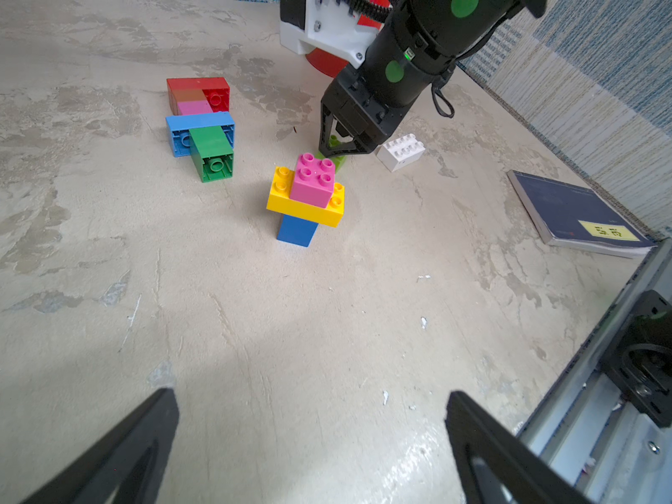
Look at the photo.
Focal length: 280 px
how much do i slide the jaws over and up or down so they're lined up on the pink brick at <315, 177>
(Unit: millimetres)
Answer: left: 0 millimeters and up: 33 millimeters
you're the gripper. is the blue brick at <298, 229> less than 100 millimeters from your fingertips?
Answer: no
fingertips to the pink brick at <315, 177>, forward component along the gripper's axis only in millimetres?
Answer: 152 millimeters
